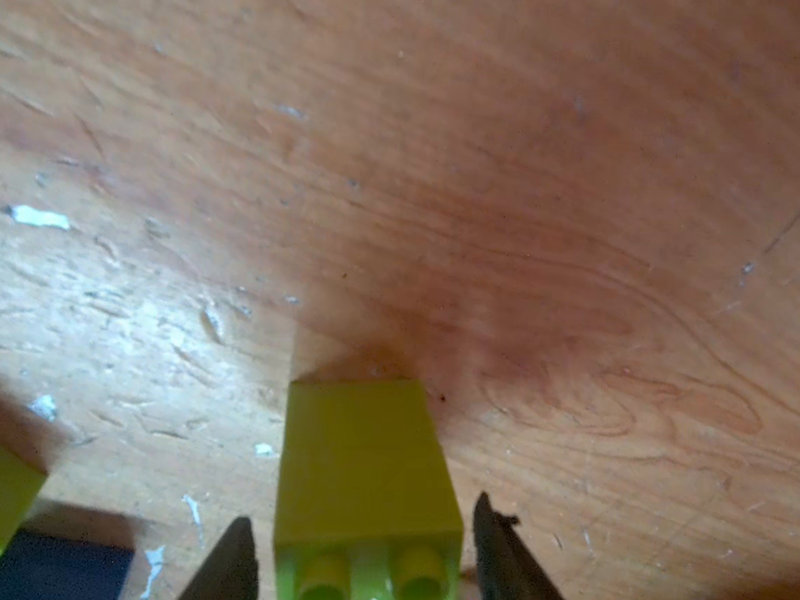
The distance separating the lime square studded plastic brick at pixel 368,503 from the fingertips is eighteen millimetres.
